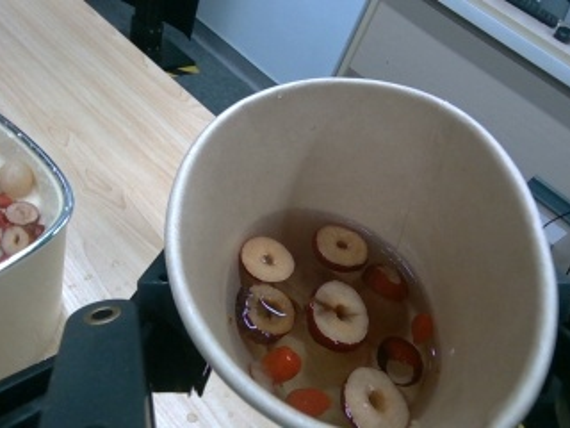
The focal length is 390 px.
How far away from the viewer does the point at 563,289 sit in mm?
70

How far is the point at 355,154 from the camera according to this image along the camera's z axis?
0.115m

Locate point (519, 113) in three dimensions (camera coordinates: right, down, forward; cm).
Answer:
(72.5, -31.2, 115.7)

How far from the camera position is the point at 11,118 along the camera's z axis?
0.405 m

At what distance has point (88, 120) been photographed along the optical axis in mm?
441

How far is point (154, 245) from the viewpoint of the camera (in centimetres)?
36.3

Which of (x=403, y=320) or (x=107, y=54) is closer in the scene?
(x=403, y=320)

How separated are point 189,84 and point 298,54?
1.521ft

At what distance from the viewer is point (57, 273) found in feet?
0.776

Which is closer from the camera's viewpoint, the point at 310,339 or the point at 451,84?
the point at 310,339

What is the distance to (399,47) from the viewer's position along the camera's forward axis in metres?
1.316

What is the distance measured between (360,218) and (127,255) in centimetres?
27.1

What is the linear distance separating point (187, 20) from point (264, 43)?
1.054 feet

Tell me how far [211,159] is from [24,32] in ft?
1.862

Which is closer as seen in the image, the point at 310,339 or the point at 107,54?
the point at 310,339

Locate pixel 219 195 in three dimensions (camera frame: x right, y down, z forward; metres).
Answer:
(-0.015, -0.004, 0.093)

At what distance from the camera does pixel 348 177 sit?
12.4 centimetres
